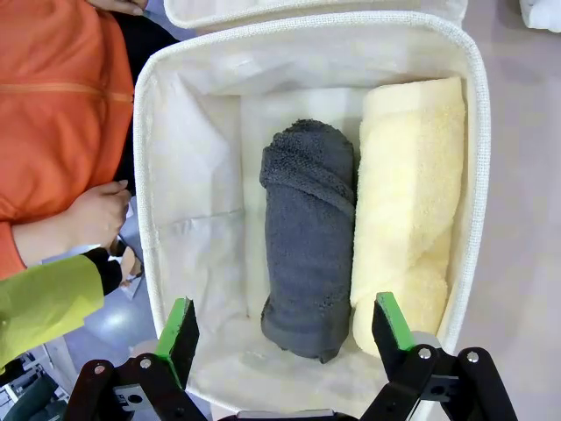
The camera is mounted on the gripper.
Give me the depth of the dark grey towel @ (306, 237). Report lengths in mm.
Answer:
~244 mm
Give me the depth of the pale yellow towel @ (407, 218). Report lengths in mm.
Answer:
~203 mm
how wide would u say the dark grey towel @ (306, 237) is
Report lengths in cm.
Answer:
~7.2 cm
